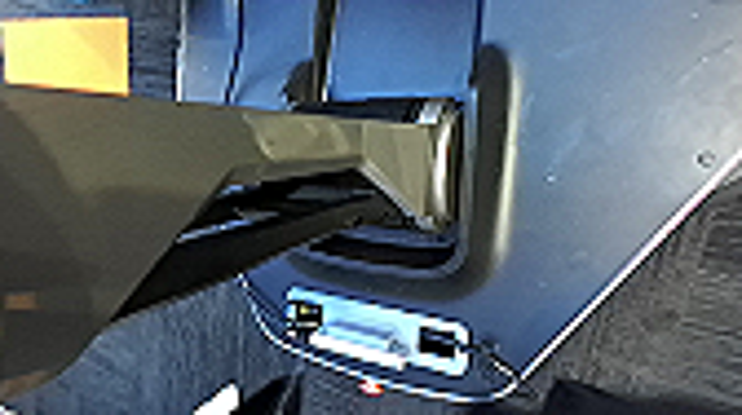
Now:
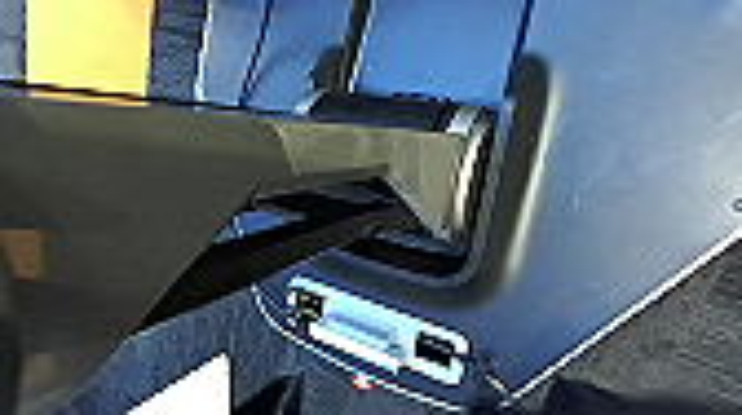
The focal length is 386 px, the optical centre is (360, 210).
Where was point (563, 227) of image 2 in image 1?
[542, 203]
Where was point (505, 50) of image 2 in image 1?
[465, 45]
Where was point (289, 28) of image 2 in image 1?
[259, 49]
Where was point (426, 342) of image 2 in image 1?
[431, 337]
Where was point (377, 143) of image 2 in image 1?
[347, 134]
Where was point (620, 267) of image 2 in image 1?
[603, 234]
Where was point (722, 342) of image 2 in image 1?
[722, 305]
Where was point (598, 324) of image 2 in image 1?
[592, 293]
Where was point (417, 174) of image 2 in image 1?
[392, 163]
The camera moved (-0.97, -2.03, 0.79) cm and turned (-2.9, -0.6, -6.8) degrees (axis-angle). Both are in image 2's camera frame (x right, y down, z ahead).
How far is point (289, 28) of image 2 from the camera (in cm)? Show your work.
Match in image 1: (259, 49)
Lens distortion: small
With the camera's turn undone = (259, 49) rotated by (2.9, 0.6, 6.8) degrees = (282, 15)
Shift in y = 15 − 28 = -13 px
Pixels from centre = 15 − 210 = -195 px
Depth = (focal length × move down − pixels from centre × move ahead) ÷ shift = (386 × (-2.03) − (-195) × 0.79) ÷ (-13) = (-783.58 − (-154.05)) ÷ (-13) = -629.53 ÷ (-13) = 48.4 cm
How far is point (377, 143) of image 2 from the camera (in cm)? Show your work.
Match in image 1: (347, 134)
Lens distortion: small
With the camera's turn undone = (347, 134) rotated by (2.9, 0.6, 6.8) degrees = (361, 113)
Shift in y = 113 − 143 = -30 px
Pixels from centre = 113 − 210 = -97 px
Depth = (focal length × move down − pixels from centre × move ahead) ÷ shift = (386 × (-2.03) − (-97) × 0.79) ÷ (-30) = (-783.58 − (-76.63)) ÷ (-30) = -706.95 ÷ (-30) = 23.6 cm
